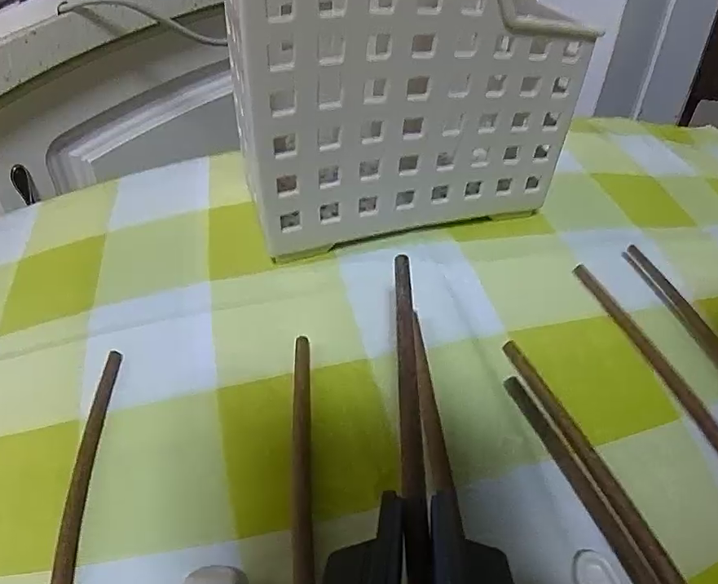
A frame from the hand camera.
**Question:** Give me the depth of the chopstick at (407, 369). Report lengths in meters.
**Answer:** 0.179

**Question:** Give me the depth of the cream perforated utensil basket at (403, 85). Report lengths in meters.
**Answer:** 0.177

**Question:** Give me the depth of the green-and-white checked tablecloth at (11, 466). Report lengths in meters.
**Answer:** 0.149

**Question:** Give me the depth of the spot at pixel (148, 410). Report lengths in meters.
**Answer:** 0.168

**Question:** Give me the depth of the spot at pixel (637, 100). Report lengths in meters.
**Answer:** 0.549

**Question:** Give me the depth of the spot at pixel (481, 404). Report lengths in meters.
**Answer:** 0.169

